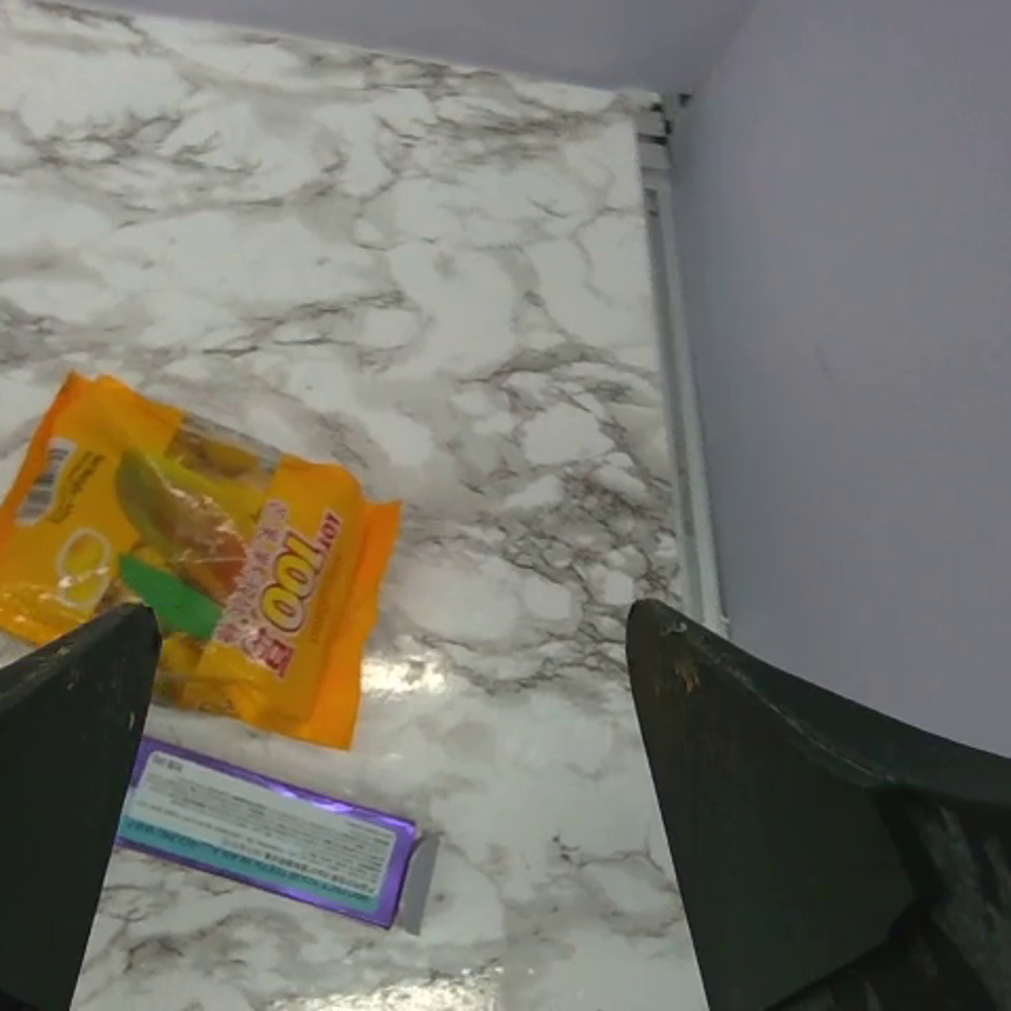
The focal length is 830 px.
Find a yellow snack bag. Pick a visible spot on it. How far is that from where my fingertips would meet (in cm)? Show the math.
Where the fingertips would meet: pixel (386, 619), depth: about 14.9 cm
Yellow snack bag: pixel (253, 546), depth: about 37.5 cm
Forward = object depth - fingertip depth = 37.5 - 14.9 = 22.6 cm
Right of the fingertips: about -6.9 cm
Down from the fingertips: about -0.3 cm
Distance = sqrt(forward^2 + right^2 + down^2) = sqrt(22.6^2 + (-6.9)^2 + (-0.3)^2) = 23.6 cm
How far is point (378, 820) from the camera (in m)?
0.388
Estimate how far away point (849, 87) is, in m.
0.450
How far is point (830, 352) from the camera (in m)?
0.459
